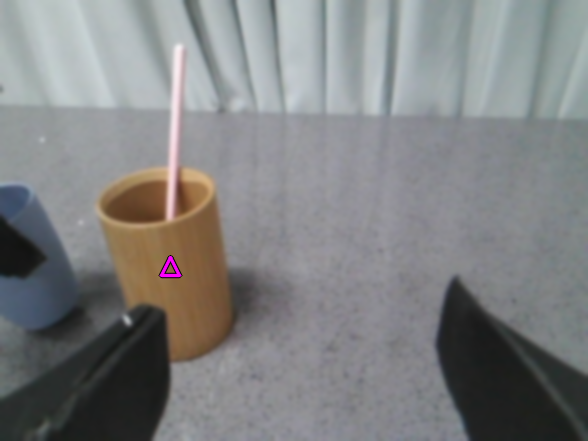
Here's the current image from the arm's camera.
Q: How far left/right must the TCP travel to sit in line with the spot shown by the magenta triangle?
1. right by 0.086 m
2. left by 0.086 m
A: 2. left by 0.086 m
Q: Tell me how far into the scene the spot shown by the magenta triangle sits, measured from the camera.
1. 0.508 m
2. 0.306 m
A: 2. 0.306 m
